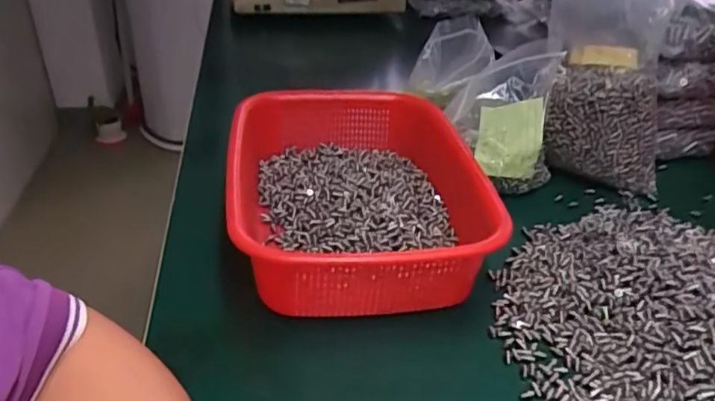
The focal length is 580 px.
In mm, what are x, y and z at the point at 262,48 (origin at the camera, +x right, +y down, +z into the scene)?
(-165, -265, 1003)

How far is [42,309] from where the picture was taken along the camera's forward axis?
1.014 feet

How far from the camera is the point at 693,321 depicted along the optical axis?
1.286 feet

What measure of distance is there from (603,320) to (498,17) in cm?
81.2

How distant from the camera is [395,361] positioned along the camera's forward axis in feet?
1.279

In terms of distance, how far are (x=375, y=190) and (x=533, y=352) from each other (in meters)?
0.195

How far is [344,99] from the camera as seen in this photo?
589 mm

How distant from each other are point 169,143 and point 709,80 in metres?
1.691

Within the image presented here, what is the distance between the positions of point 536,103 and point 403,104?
0.132m

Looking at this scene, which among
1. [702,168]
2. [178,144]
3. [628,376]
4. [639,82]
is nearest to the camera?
[628,376]

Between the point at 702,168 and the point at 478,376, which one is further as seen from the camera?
the point at 702,168

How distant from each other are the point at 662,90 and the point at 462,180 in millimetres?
275

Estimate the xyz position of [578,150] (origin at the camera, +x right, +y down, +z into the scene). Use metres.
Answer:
(0.224, -0.051, 0.588)

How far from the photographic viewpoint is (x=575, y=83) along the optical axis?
575 millimetres

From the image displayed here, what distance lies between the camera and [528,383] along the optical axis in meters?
0.380

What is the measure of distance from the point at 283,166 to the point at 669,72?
0.423 metres

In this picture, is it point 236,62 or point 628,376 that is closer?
point 628,376

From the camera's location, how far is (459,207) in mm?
531

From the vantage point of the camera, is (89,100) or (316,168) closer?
(316,168)

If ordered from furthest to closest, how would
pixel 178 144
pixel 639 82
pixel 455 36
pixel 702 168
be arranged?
1. pixel 178 144
2. pixel 702 168
3. pixel 455 36
4. pixel 639 82

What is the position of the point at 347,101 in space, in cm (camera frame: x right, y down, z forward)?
(-1.0, -10.0, 58.7)

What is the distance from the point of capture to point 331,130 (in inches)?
23.35

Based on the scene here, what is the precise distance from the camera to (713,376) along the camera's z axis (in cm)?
35.6
